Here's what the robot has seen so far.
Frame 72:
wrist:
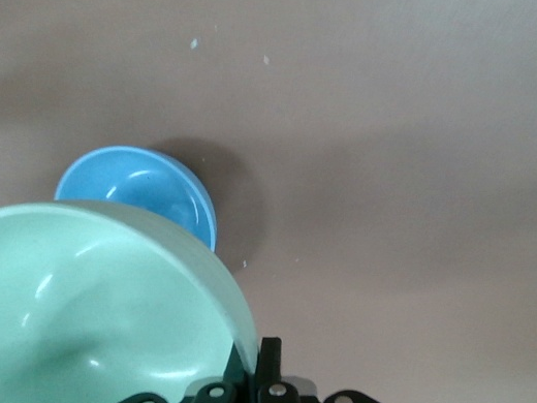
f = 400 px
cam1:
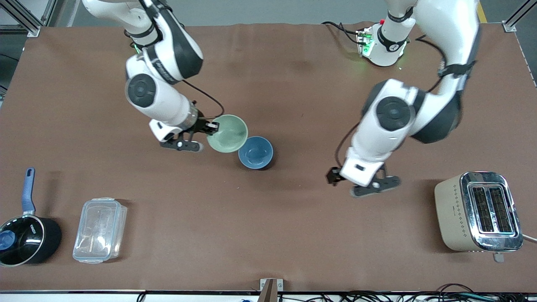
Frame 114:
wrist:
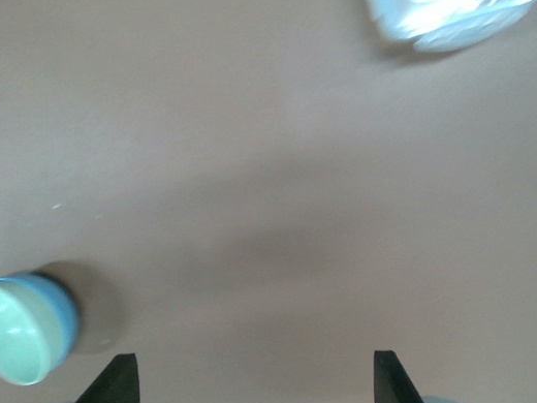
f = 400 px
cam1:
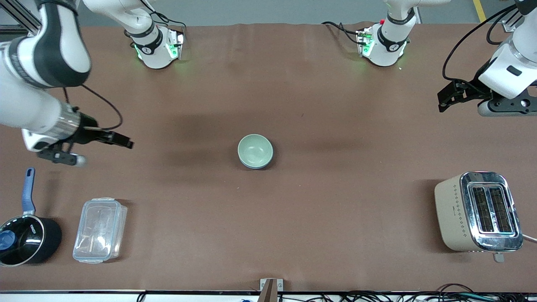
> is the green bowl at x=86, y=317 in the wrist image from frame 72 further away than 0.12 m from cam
Yes.
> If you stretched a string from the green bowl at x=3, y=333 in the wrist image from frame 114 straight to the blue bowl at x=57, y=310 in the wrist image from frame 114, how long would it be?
0.092 m.
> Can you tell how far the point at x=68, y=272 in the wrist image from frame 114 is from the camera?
0.536 m.
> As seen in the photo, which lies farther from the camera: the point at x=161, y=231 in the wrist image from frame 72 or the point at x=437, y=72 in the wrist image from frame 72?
The point at x=437, y=72 in the wrist image from frame 72.
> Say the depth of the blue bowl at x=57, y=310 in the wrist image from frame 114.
0.491 m.
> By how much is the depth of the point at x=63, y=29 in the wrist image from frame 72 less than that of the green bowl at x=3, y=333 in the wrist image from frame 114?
0.179 m.
